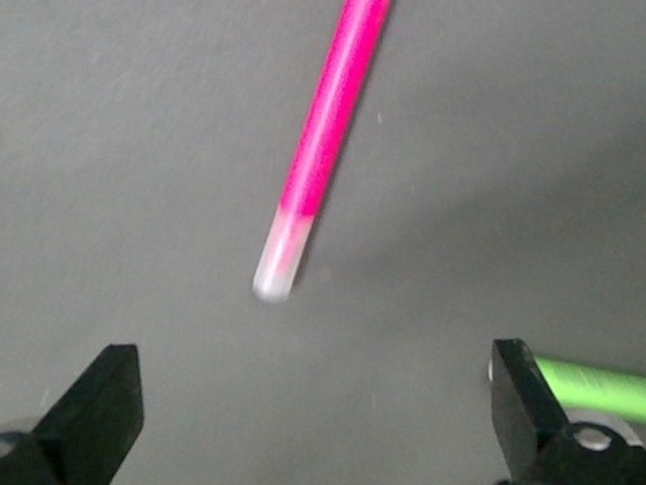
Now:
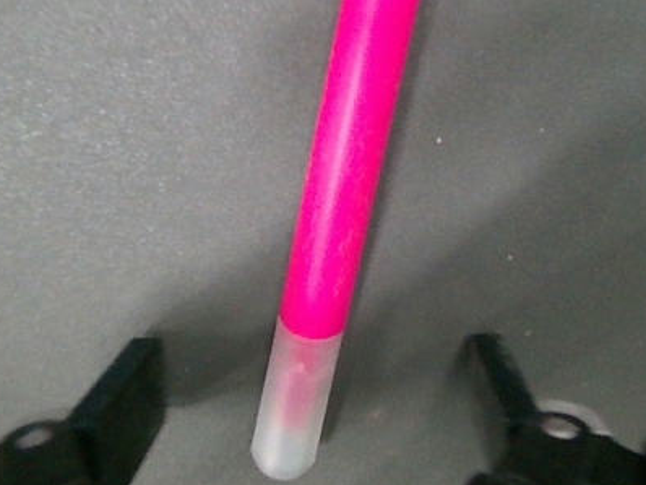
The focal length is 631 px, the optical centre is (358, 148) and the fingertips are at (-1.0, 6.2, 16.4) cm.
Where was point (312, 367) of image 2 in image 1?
[292, 237]
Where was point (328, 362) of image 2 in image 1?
[303, 234]
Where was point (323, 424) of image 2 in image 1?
[294, 276]
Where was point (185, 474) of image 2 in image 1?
[200, 293]
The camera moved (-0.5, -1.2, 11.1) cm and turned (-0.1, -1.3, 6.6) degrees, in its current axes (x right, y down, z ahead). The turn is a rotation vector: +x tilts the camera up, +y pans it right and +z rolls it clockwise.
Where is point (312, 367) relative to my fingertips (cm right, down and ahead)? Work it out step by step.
Same point in image 1: (292, 237)
Lens distortion: small
Corrected for the turn = (292, 237) rotated by (0.1, 1.3, -6.6) degrees = (317, 242)
Disparity in y = 242 - 367 = -125 px
Pixels from centre = 242 - 148 = 94 px
Depth = (focal length * move down - pixels from centre * move ahead) / disparity = (631 * (-1.2) - 94 * 11.1) / (-125) = (-757.2 - 1043.4) / (-125) = -1800.6 / (-125) = 14.4 cm
Right of the camera = (x - centre x) * depth / focal length = (312 - 358) * 14.4 / 631 = -1.0 cm
Down from the camera = (y - centre y) * depth / focal length = (367 - 148) * 14.4 / 631 = 5.0 cm
Offset = (right, down, depth) - fingertips = (-1.0, 5.0, 14.4) - (-1.0, 6.2, 16.4) = (0.0, -1.2, -2.0) cm
Between the fingers? maybe
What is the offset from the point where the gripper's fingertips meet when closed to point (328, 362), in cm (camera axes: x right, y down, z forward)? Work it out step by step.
Same point in image 1: (303, 234)
Lens distortion: small
Corrected for the turn = (303, 234) rotated by (0.1, 1.3, -6.6) degrees = (328, 238)
Disparity in y = 238 - 362 = -124 px
Pixels from centre = 238 - 148 = 90 px
Depth = (focal length * move down - pixels from centre * move ahead) / disparity = (631 * (-1.2) - 90 * 11.1) / (-124) = (-757.2 - 999) / (-124) = -1756.2 / (-124) = 14.2 cm
Right of the camera = (x - centre x) * depth / focal length = (328 - 358) * 14.2 / 631 = -0.7 cm
Down from the camera = (y - centre y) * depth / focal length = (362 - 148) * 14.2 / 631 = 4.8 cm
Offset = (right, down, depth) - fingertips = (-0.7, 4.8, 14.2) - (-1.0, 6.2, 16.4) = (0.3, -1.4, -2.2) cm
Between the fingers? maybe
